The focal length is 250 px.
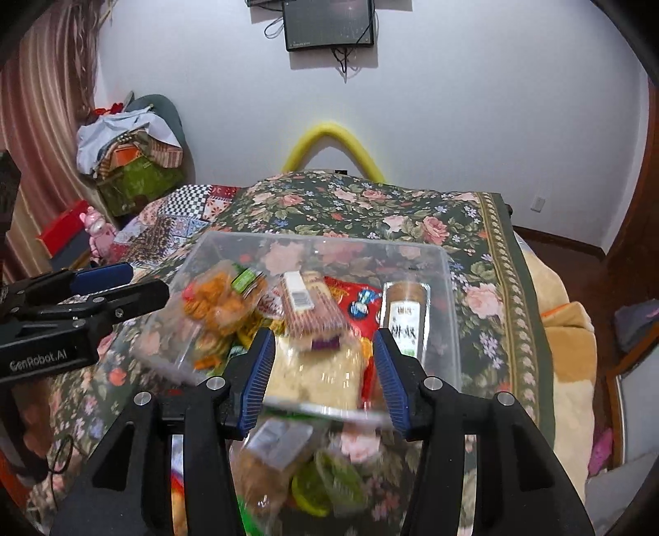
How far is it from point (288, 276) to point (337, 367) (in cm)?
10.1

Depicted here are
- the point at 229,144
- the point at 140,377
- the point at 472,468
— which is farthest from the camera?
the point at 229,144

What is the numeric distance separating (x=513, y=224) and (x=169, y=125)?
2.090 m

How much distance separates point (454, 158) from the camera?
3.464 ft

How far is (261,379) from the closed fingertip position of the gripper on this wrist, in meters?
0.048

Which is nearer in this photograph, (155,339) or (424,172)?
(155,339)

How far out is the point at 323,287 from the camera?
21.8cm

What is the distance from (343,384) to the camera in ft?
0.548

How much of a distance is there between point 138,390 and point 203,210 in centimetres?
67.8

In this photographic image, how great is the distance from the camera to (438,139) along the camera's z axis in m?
1.012

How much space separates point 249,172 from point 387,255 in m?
1.359

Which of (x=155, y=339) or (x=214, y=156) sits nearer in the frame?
(x=155, y=339)

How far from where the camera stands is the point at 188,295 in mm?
193

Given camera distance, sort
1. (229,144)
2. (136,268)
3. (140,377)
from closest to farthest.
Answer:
(140,377) → (136,268) → (229,144)

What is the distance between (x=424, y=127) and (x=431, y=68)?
0.308m

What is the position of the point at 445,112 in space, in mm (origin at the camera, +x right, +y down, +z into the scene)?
(577, -751, 907)

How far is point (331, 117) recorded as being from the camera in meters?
1.065

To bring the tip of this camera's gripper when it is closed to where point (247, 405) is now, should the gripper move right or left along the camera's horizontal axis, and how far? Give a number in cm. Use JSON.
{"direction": "left", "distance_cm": 2.4}

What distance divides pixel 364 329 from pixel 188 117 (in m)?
1.576

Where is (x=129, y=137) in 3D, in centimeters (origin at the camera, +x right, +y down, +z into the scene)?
(-102.1, -72.9, 91.5)

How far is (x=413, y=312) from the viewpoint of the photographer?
19.2 cm

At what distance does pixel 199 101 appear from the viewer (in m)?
1.065

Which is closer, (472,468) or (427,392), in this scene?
(427,392)

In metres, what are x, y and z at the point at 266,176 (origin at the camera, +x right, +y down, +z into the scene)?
(-0.318, -0.557, 1.358)

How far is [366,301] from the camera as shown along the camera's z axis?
0.763 feet

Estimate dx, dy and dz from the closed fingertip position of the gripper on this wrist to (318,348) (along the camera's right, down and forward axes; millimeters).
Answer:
(-4, 13, 38)

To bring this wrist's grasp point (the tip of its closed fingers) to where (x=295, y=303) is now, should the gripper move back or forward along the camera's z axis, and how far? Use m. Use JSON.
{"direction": "forward", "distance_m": 0.064}
